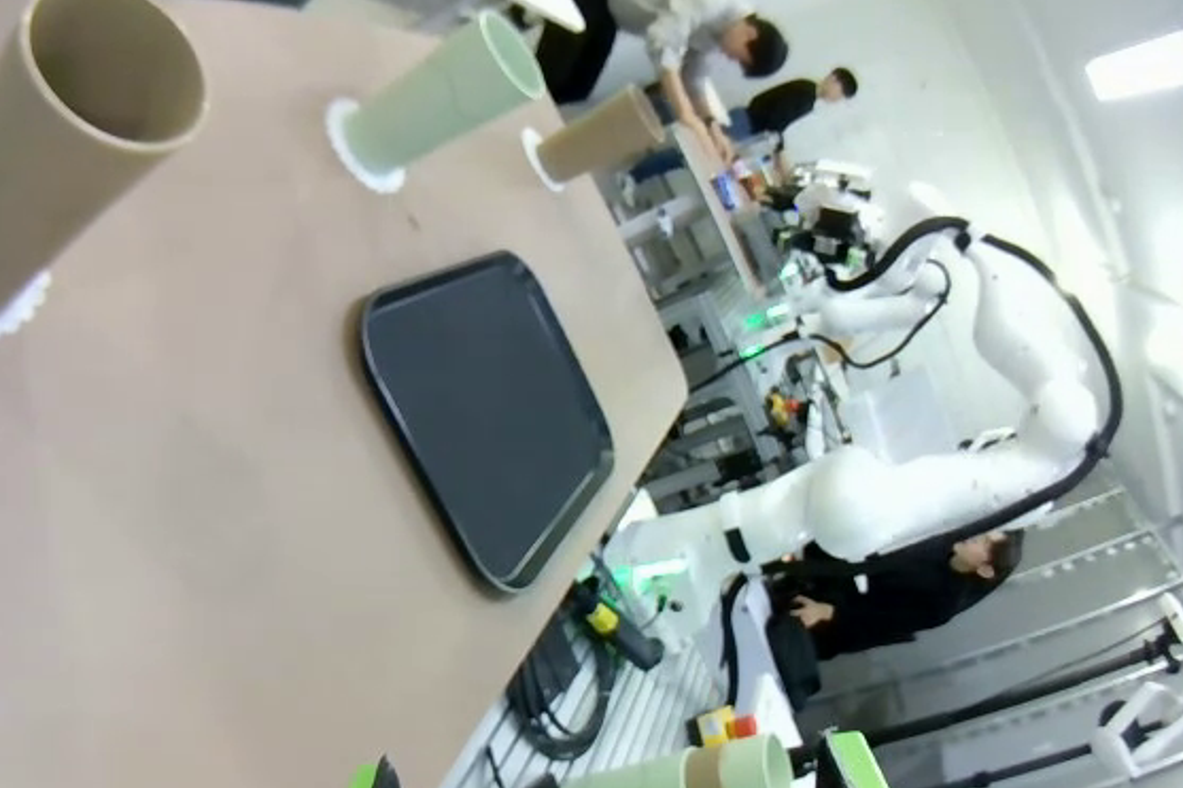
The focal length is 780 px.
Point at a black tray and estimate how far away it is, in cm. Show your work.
Position in the image: (476, 379)
Endpoints: (427, 276), (557, 543)
Span in the image = sqrt((557 - 427)**2 + (543 - 276)**2) = 297 px
True span ~ 26.1 cm
Distance = focal length * true span / span in the image = 780 * 26.1 / 297 = 68.5 cm
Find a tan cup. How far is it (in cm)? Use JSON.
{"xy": [623, 126], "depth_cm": 90.5}
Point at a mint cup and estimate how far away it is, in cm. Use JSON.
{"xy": [481, 73], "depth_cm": 54.7}
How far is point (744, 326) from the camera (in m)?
2.699
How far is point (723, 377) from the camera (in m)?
2.424
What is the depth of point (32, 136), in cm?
19.4
